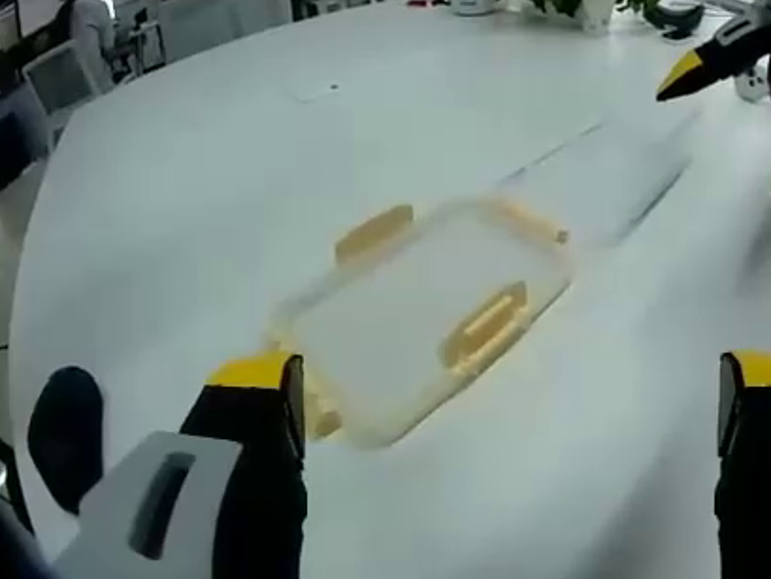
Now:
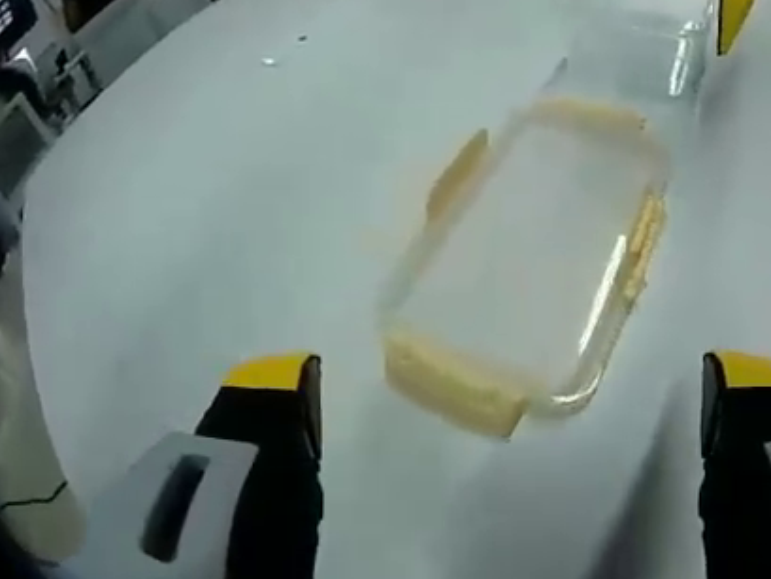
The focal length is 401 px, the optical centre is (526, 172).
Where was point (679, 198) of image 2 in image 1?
[561, 311]
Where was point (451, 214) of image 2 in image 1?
[365, 265]
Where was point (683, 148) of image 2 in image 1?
[593, 267]
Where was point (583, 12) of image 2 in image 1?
[574, 123]
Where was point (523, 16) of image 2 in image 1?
[517, 116]
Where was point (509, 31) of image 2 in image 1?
[497, 128]
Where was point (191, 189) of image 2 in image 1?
[199, 178]
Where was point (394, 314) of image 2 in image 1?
[290, 321]
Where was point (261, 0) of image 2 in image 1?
[320, 39]
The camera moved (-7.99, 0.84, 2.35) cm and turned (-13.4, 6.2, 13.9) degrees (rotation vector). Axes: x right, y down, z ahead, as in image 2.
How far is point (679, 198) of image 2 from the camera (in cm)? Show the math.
In image 1: (561, 311)
Lens distortion: too large to triangulate
Depth by eye ≈ 21.9 cm
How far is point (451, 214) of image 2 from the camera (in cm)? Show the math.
In image 1: (365, 265)
Lens distortion: too large to triangulate
Depth by eye ≈ 21.9 cm
